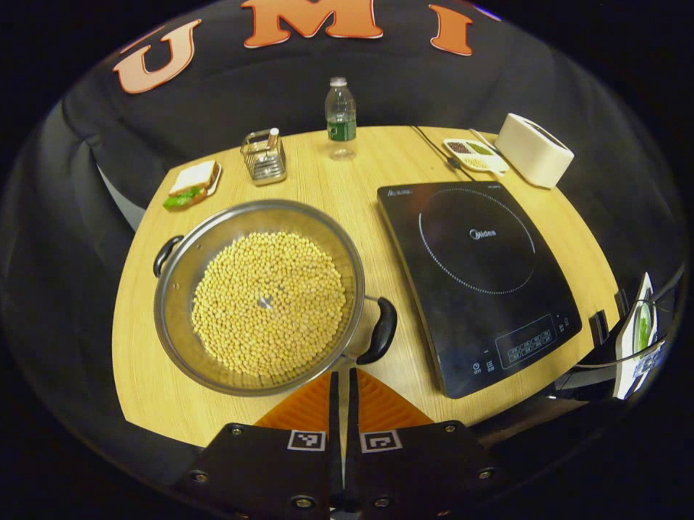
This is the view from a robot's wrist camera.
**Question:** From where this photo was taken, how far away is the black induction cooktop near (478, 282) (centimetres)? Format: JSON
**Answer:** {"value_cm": 24.0}

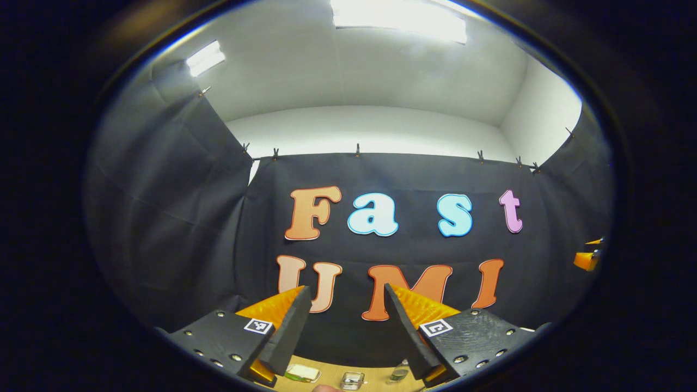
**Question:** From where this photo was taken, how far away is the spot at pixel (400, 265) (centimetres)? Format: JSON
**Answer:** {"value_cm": 54.9}

